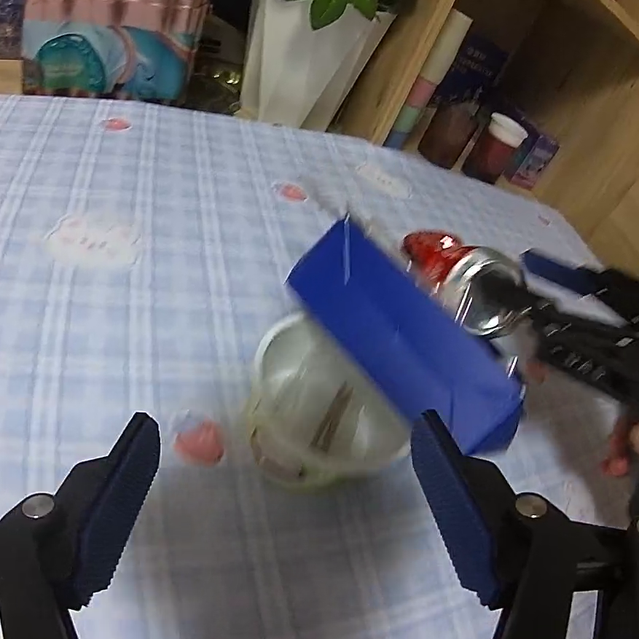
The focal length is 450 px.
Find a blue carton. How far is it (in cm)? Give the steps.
Pixel: (393, 329)
Endpoints: (375, 383), (443, 309)
Size in pixels = √((443 - 375)² + (383 - 309)²) = 100 px
Actual size ≈ 4.2 cm
Depth = focal length × actual size / size in pixels = 450 × 4.2 / 100 = 18.9 cm
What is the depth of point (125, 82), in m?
0.425
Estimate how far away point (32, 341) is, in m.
0.220
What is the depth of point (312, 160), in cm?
45.9
